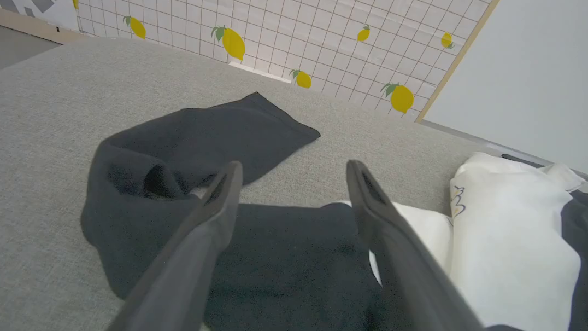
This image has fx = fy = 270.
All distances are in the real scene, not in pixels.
distance between point (x=103, y=92) and point (x=413, y=245) = 12.8 inches
point (x=37, y=72) camera depth = 10.9 inches
range offset point (x=1, y=2) behind point (x=413, y=245) = 30.1 inches
more remote of point (x=435, y=162) and point (x=477, y=270) = point (x=435, y=162)
point (x=511, y=248) distance to camera = 8.1 inches
